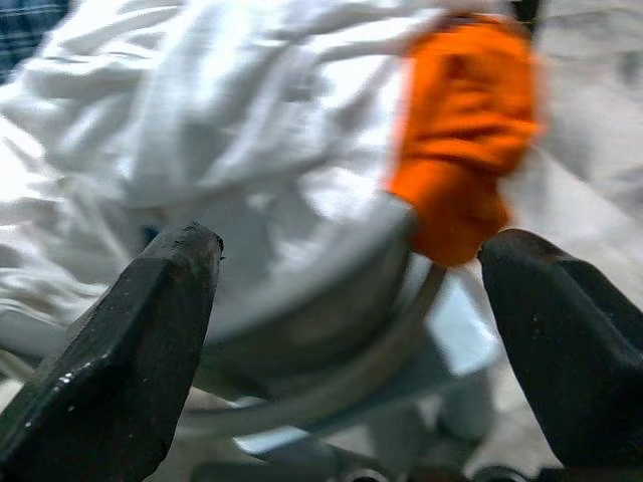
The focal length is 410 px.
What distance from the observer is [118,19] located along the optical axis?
17.5cm

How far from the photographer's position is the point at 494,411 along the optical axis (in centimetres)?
61.3

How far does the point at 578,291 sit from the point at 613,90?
1110 millimetres

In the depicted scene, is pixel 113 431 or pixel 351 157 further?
pixel 351 157

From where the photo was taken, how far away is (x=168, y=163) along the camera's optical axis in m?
0.17

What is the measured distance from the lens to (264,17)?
0.18 meters

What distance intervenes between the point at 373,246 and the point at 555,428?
3.33 inches

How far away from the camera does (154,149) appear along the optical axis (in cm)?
16.8

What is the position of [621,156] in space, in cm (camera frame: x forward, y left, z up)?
(83.8, -62.8, 15.6)

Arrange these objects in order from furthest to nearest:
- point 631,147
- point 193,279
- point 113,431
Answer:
point 631,147, point 193,279, point 113,431

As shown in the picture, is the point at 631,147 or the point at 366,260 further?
the point at 631,147

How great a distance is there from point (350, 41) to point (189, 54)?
0.232 feet

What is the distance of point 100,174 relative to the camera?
17.6 centimetres

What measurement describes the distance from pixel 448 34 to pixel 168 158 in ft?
0.45

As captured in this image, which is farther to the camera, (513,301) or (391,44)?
(391,44)

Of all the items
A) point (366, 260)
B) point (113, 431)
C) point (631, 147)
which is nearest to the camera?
point (113, 431)

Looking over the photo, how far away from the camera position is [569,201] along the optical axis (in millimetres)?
817

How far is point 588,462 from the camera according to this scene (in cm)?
6.5

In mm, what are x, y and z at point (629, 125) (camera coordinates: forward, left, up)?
(869, -668, 229)

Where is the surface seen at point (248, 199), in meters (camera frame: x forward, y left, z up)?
(0.191, 0.036, 0.015)

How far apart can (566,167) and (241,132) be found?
88.2 cm

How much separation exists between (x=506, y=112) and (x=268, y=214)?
0.381 ft

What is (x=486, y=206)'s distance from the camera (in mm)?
181
